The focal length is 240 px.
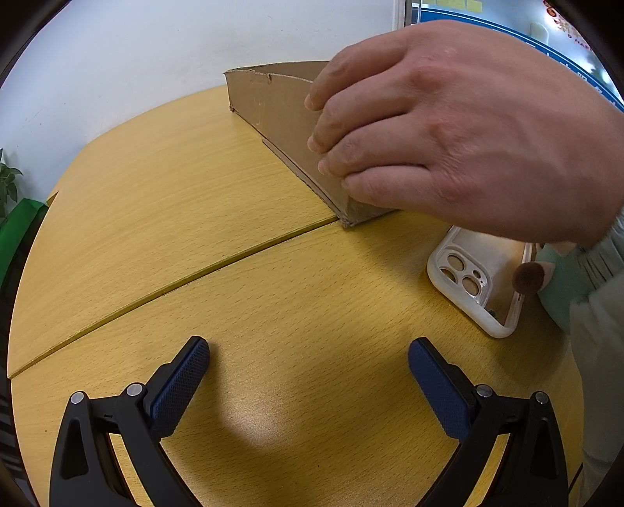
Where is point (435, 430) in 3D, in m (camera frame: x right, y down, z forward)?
(0.061, 0.078, 0.084)

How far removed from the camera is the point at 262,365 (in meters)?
0.107

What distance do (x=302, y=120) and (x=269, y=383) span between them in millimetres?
167

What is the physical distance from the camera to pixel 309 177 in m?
0.179

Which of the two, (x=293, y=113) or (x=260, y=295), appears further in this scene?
(x=293, y=113)

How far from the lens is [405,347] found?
11.1 cm

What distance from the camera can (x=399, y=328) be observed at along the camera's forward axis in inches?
4.62

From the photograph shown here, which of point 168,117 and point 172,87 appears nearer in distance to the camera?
point 168,117

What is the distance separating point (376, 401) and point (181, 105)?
72.9 cm

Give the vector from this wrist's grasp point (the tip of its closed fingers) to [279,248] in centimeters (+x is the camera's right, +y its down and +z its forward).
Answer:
(-1.8, -4.8, 2.0)

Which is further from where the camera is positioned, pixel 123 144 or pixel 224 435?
pixel 123 144

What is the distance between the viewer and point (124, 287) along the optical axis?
5.21 inches

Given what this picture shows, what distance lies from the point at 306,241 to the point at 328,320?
5.6 cm

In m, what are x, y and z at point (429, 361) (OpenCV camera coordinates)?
(0.049, 0.037, 0.083)

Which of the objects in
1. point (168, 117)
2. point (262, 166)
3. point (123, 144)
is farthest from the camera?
point (168, 117)

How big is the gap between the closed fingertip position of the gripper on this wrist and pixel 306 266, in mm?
38

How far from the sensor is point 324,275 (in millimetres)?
138

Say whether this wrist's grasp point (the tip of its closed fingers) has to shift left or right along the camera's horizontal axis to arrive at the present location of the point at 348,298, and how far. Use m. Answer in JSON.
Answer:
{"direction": "right", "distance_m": 0.022}

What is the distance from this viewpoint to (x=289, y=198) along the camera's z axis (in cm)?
18.0

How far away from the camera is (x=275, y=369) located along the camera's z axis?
106mm

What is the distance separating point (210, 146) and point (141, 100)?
65.7cm

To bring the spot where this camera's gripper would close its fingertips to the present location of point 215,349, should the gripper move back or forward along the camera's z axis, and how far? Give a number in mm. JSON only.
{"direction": "back", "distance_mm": 19}

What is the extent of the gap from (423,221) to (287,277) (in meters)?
0.112

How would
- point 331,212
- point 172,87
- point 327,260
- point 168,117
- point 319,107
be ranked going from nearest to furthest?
point 319,107, point 327,260, point 331,212, point 168,117, point 172,87

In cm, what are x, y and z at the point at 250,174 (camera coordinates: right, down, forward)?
(-5.3, -8.7, 20.4)

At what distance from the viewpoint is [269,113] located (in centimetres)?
19.8

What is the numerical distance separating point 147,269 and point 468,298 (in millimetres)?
209
